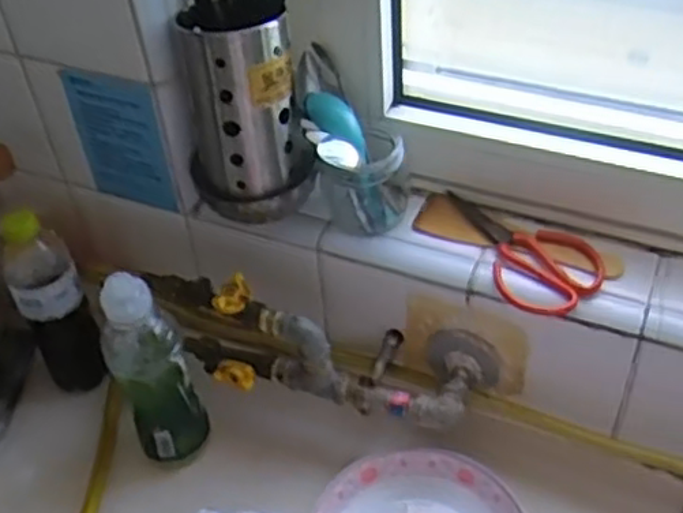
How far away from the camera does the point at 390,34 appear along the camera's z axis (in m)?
0.729

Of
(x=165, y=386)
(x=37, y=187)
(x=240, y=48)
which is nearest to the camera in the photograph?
(x=240, y=48)

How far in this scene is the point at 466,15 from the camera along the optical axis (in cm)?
72.1

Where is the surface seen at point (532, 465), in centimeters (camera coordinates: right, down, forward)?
(18.8, 20.6, 79.8)

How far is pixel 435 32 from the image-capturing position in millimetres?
732

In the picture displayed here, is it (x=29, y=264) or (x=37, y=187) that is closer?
(x=29, y=264)

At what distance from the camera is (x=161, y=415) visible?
2.557 feet

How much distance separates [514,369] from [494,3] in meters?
0.345

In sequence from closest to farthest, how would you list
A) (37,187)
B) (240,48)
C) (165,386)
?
(240,48) → (165,386) → (37,187)

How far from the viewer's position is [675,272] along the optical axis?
725 millimetres

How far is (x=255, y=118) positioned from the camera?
0.723 meters

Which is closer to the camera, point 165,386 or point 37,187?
point 165,386

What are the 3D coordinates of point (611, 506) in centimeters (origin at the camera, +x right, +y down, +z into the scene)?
(25.4, 23.5, 76.0)

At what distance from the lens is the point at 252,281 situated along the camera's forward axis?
0.882 meters

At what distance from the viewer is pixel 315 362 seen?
76.4 centimetres

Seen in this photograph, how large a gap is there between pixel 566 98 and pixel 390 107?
16.5 centimetres

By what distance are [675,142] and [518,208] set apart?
0.164 meters

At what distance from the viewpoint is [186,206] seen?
33.28 inches

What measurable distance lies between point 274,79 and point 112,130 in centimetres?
21.4

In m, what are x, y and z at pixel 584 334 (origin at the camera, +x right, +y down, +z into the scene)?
(0.264, 0.085, 0.882)

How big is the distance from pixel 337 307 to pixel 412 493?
0.207 metres

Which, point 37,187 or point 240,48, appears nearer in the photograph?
point 240,48

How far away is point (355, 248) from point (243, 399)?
0.791 feet
